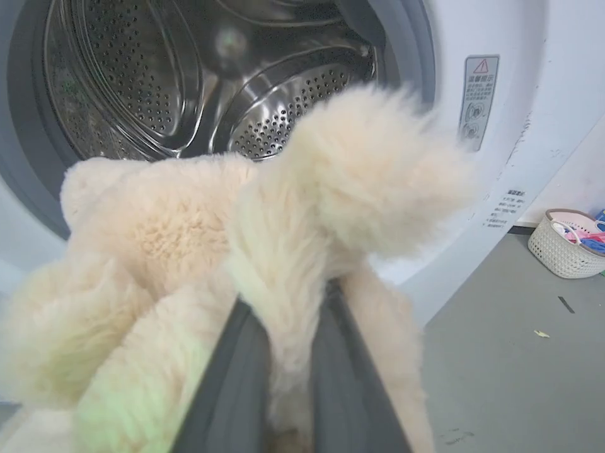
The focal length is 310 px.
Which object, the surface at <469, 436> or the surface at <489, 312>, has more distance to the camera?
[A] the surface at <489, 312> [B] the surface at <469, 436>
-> [A] the surface at <489, 312>
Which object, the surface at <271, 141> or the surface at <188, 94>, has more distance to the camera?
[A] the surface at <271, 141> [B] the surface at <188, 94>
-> [A] the surface at <271, 141>
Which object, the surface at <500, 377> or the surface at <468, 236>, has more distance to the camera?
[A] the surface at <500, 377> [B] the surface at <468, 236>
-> [A] the surface at <500, 377>
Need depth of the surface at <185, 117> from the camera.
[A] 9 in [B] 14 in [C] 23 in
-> [C] 23 in
